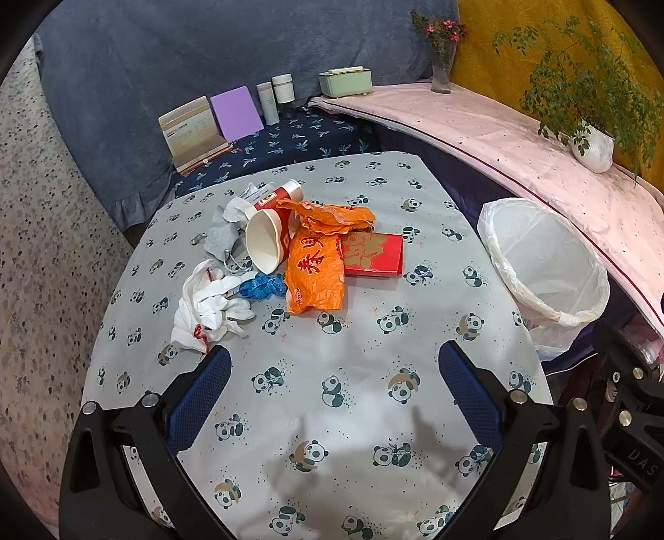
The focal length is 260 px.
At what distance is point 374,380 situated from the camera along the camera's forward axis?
23.6 centimetres

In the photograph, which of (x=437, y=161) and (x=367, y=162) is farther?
(x=437, y=161)

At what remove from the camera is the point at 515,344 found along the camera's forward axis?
0.225 metres

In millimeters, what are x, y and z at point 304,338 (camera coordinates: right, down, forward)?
(-32, 77, 277)

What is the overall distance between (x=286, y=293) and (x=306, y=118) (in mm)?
894

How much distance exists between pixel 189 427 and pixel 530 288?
612mm

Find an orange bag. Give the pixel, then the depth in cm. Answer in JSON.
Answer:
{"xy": [317, 273], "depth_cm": 28.3}

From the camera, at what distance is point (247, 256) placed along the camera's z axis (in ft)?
1.223

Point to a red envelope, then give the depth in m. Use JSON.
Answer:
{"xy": [373, 253], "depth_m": 0.292}

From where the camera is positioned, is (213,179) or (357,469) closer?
(357,469)

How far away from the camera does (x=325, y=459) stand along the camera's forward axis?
189 millimetres

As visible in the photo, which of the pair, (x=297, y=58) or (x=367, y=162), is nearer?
(x=367, y=162)

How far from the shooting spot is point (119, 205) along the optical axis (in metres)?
0.694

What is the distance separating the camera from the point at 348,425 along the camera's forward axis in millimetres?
209

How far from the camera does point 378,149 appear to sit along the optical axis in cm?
88.2

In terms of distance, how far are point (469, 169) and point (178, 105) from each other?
1027 mm

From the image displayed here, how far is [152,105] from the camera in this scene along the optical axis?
1.998 feet

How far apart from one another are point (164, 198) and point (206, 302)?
0.825 metres

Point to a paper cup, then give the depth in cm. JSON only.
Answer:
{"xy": [265, 245], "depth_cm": 31.5}

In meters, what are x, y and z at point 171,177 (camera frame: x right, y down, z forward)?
(-0.649, -0.370, 0.826)

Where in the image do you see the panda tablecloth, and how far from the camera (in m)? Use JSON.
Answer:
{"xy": [332, 415], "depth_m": 0.217}
